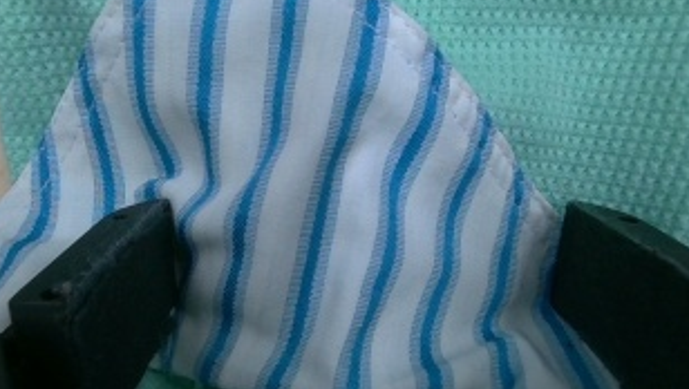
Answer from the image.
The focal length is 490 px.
**Can you tell how far the mint green waffle cloth located at (587, 63) is from the camera?
1: 0.155 m
2: 0.373 m
3: 0.240 m
4: 0.100 m**
4

**In this image, is the point at (110, 367) over 0.03 m away from the camera?
1: No
2: Yes**
2

**From where this photo was taken, how far away is the point at (244, 318)?
1: 0.092 m
2: 0.270 m
3: 0.158 m**
1

**How far is the point at (150, 305) from the mint green waffle cloth located at (587, 63)?
1: 0.095 m
2: 0.160 m**
1

**What's the camera depth reading for the point at (155, 81)?
1: 0.195 m
2: 0.091 m**
2

